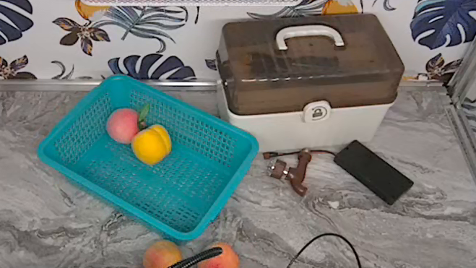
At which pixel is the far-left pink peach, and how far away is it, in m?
(122, 124), 1.086 m
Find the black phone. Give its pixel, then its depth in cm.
(388, 184), 106.3 cm
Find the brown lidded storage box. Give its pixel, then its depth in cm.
(323, 84), 99.4 cm
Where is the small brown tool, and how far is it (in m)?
(279, 170), 1.056 m
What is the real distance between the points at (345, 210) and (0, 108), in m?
0.763
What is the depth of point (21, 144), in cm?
113.5
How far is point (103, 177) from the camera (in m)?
1.081
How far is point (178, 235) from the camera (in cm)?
88.7
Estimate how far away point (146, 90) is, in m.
1.097
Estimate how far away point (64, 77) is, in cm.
127.6
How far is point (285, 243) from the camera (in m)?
0.991
